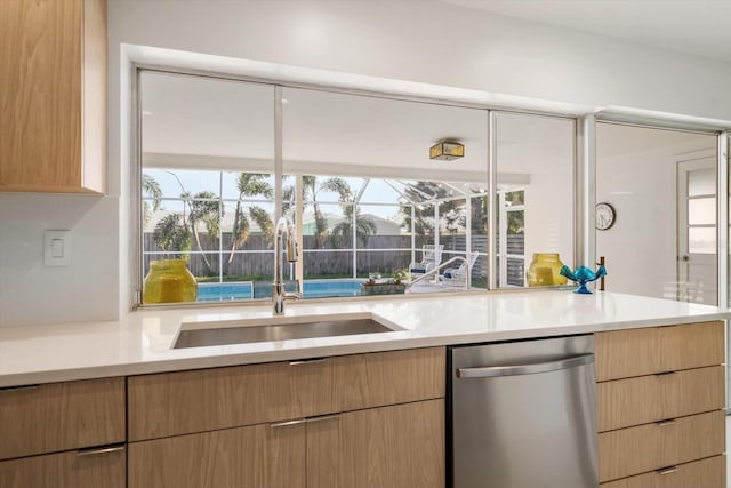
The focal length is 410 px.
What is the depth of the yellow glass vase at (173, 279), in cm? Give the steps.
Edges: (143, 283), (197, 282)
Physical span ≈ 23.9 cm
Span in pixels = √((197 − 143)² + (283 − 282)²) = 54 px
Distance = focal length × physical span / span in pixels = 410 × 23.9 / 54 = 181.5 cm
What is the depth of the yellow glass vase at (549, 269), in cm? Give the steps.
Edges: (526, 279), (567, 279)
Physical span ≈ 24.6 cm
Span in pixels = 567 − 526 = 41 px
Distance = focal length × physical span / span in pixels = 410 × 24.6 / 41 = 246.0 cm
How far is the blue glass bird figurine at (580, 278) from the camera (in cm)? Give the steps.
Edges: (559, 273), (606, 272)
Physical span ≈ 26.1 cm
Span in pixels = √((606 − 559)² + (273 − 272)²) = 47 px
Distance = focal length × physical span / span in pixels = 410 × 26.1 / 47 = 227.7 cm
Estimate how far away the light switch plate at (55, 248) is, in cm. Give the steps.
Edges: (56, 229), (56, 266)
Physical span ≈ 13.3 cm
Span in pixels = 266 − 229 = 37 px
Distance = focal length × physical span / span in pixels = 410 × 13.3 / 37 = 147.4 cm
